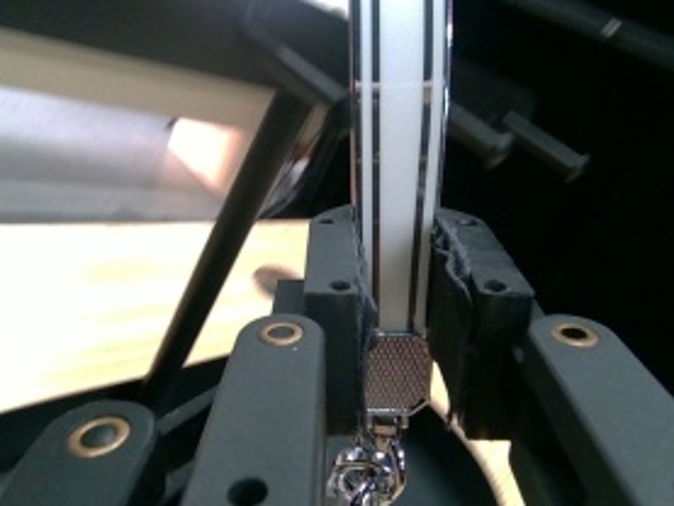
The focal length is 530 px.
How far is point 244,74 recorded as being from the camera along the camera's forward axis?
0.420 feet

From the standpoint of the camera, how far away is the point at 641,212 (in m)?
1.115

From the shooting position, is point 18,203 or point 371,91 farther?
point 18,203

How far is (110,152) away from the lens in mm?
1991

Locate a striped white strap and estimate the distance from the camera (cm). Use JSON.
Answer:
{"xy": [397, 137], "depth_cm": 8.5}

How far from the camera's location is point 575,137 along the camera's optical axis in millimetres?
1207

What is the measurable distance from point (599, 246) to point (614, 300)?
0.122m

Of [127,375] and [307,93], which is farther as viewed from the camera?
[127,375]

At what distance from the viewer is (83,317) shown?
27.9 centimetres

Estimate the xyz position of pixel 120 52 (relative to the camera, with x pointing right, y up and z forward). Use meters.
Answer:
(-0.045, 0.041, 0.108)

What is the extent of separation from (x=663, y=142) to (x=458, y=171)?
0.480 meters

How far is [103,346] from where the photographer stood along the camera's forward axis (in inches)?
10.57

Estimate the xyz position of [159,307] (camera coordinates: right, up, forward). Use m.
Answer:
(-0.105, -0.032, 0.313)

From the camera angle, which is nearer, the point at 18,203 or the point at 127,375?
the point at 127,375

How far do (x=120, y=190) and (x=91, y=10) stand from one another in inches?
71.74

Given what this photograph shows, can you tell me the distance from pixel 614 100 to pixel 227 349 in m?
1.148

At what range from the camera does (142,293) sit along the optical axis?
0.318 meters

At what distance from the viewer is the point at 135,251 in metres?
0.351
